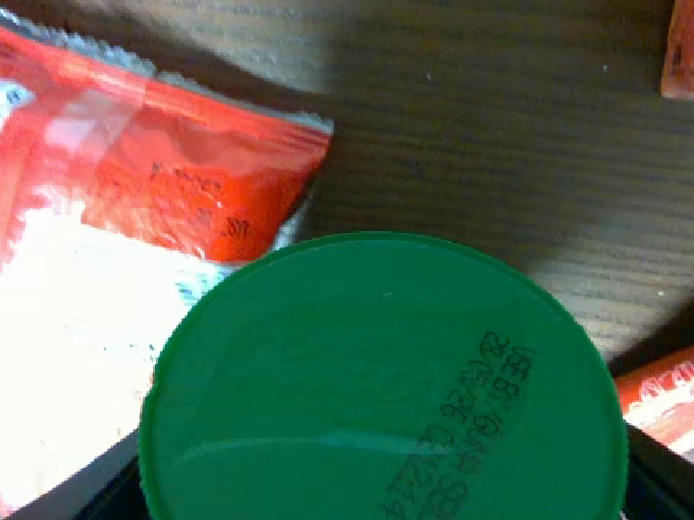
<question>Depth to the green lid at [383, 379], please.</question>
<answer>approx. 2.5 inches</answer>
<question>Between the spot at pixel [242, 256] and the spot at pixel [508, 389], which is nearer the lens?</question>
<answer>the spot at pixel [508, 389]</answer>
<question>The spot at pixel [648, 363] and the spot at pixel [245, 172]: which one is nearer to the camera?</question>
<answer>the spot at pixel [245, 172]</answer>
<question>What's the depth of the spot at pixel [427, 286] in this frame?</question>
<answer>approx. 2.6 inches</answer>
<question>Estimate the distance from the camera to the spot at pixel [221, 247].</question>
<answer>approx. 3.9 inches</answer>
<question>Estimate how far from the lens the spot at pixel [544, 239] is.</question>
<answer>approx. 4.4 inches</answer>
